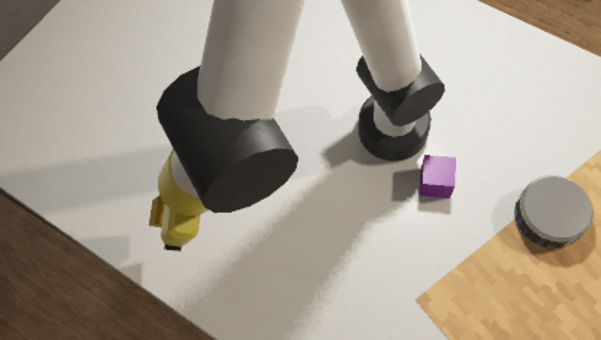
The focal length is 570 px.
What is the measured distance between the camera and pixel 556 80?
0.766m

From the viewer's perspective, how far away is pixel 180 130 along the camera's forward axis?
376 millimetres

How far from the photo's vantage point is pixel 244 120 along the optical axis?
36.6 cm

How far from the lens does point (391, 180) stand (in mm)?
726

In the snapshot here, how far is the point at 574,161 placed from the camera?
71.4cm

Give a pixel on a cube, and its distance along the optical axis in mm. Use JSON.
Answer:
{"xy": [438, 175], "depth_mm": 681}

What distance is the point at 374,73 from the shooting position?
23.16 inches

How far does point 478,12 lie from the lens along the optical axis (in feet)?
2.701

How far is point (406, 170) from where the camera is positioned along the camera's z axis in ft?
2.395

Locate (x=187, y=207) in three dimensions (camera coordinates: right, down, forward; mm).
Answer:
(-94, 32, 480)
